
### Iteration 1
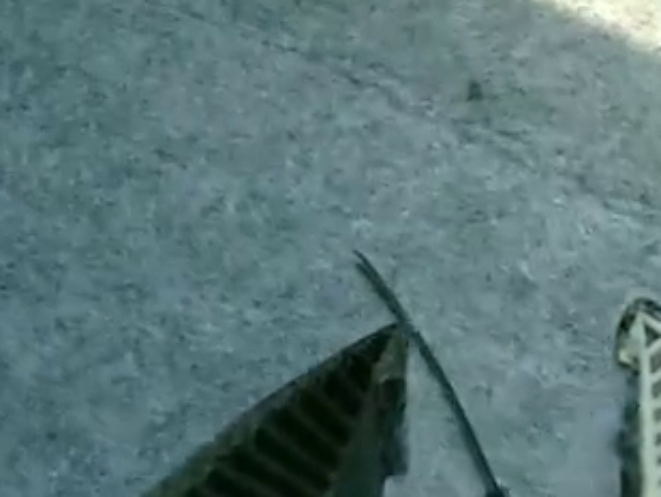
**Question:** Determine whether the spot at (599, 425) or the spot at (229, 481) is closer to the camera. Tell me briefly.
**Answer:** The spot at (229, 481), it seems.


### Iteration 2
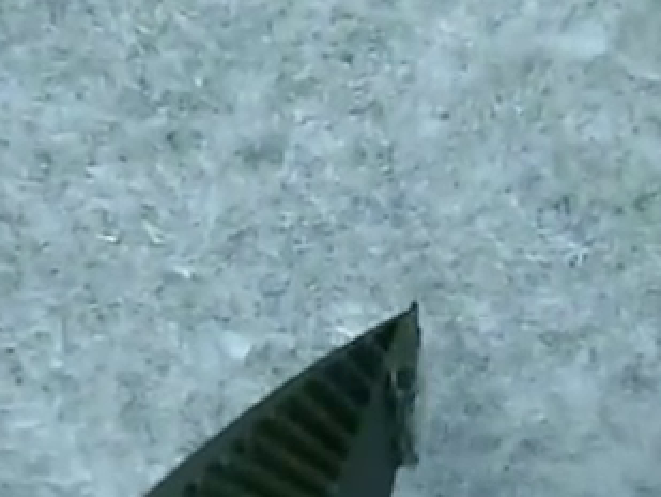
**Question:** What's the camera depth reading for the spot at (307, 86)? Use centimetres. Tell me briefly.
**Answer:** Depth: 12.7 cm.


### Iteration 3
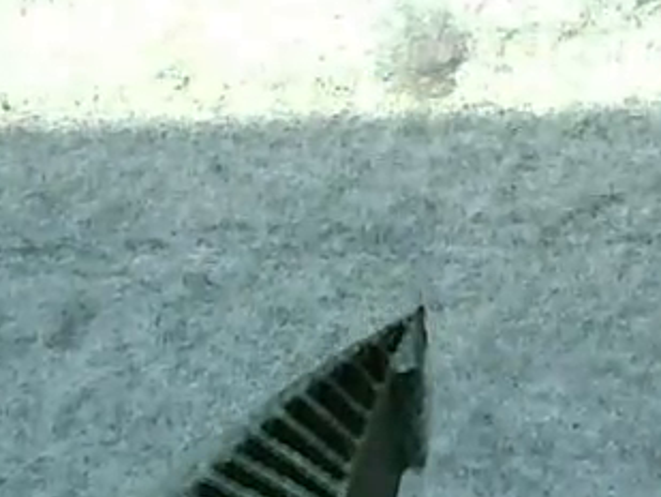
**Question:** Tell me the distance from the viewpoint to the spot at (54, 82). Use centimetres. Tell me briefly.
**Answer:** It's roughly 29.0 cm from the lens.

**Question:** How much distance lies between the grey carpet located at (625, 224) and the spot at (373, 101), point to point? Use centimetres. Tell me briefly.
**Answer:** It comes to 7.6 cm.

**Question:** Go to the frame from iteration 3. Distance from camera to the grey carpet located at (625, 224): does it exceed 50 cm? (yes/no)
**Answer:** no

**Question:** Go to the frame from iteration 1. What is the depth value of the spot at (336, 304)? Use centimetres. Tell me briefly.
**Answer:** Looks like 26.9 cm.

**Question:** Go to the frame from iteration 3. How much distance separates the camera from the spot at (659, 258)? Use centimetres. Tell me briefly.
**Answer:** I'd estimate 22.1 cm.

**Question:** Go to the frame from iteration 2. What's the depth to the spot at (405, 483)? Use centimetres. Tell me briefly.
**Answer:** I'd estimate 14.3 cm.

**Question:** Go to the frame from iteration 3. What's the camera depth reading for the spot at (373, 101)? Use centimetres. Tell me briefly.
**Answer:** Approximately 26.0 cm.

